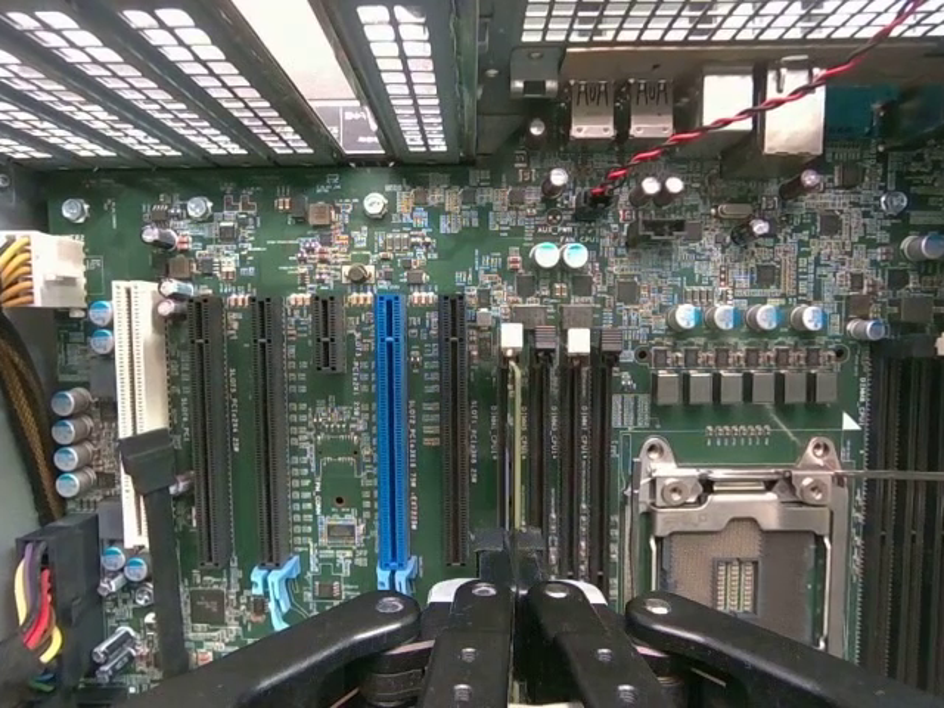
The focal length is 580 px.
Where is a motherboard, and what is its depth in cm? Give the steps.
Pixel: (391, 362)
Opposite edges: (89, 428), (873, 394)
Apparent span = sqrt((873 - 89)**2 + (428 - 394)**2) = 785 px
Real span ~ 27.2 cm
Depth = focal length * real span / apparent span = 580 * 27.2 / 785 = 20.1 cm
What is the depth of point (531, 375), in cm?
19.5
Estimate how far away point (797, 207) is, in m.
0.19
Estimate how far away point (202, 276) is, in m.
0.20
